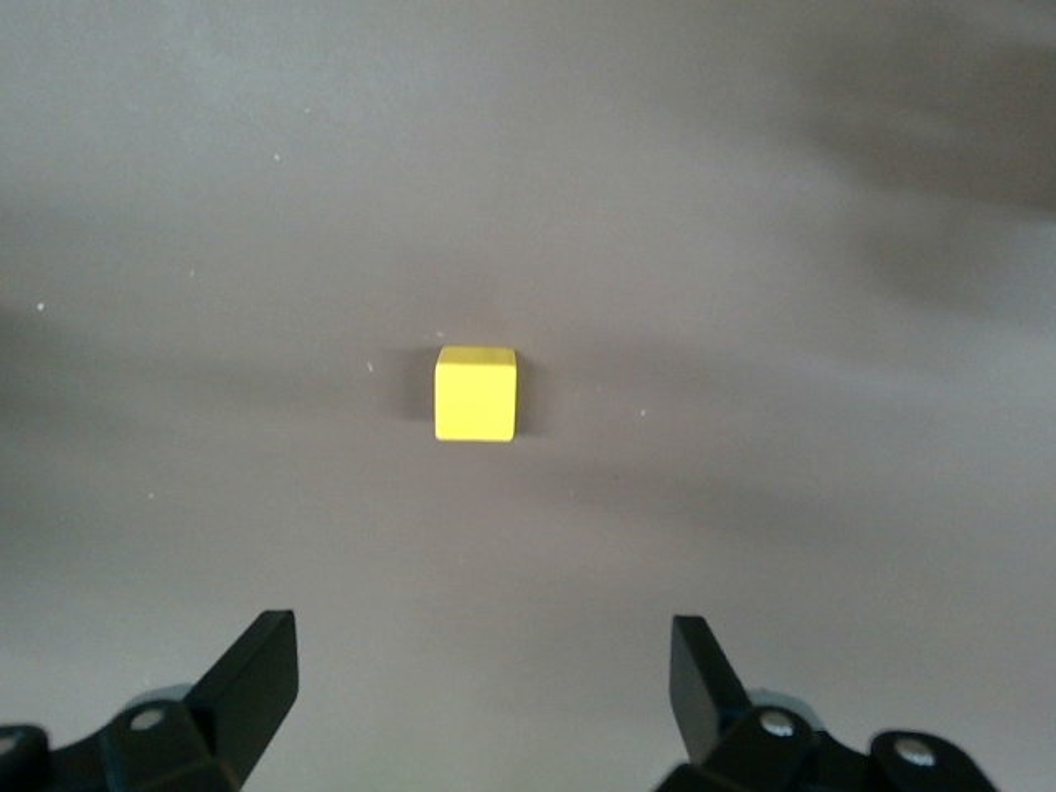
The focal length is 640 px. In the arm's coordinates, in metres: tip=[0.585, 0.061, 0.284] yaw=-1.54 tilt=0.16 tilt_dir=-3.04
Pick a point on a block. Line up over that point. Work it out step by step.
Block: at (476, 395)
Where the gripper would land: (505, 388)
Offset right in the image ≈ -0.019 m
Offset up in the image ≈ -0.003 m
Image right, in the arm's axes = (cos(yaw), sin(yaw)) = (cos(-1.54), sin(-1.54)) = (0.031, -1.000)
Image up, in the arm's axes = (-sin(yaw), cos(yaw)) = (1.000, 0.031)
Move = offset right * image right + offset up * image up = -0.019 * (0.031, -1.000) + (-0.003) * (1.000, 0.031) = (-0.004, 0.019) m
Target = tip + move = (0.585, 0.061) + (-0.004, 0.019) = (0.581, 0.080) m
Distance to move = sqrt((-0.004)^2 + 0.019^2) = 0.019 m
Already lined up (within 0.02 m)? 0.019 < 0.02, so yes
